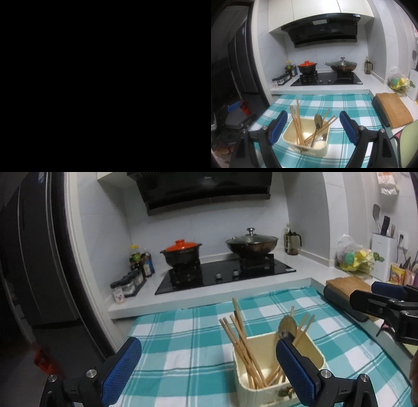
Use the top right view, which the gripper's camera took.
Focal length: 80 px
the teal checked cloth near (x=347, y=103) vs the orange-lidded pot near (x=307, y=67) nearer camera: teal checked cloth
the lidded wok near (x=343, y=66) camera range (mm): 698
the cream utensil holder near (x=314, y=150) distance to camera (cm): 19.7
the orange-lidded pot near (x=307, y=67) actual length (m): 0.210
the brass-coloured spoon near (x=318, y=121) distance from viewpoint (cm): 25.7
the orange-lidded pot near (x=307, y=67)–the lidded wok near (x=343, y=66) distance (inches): 15.2
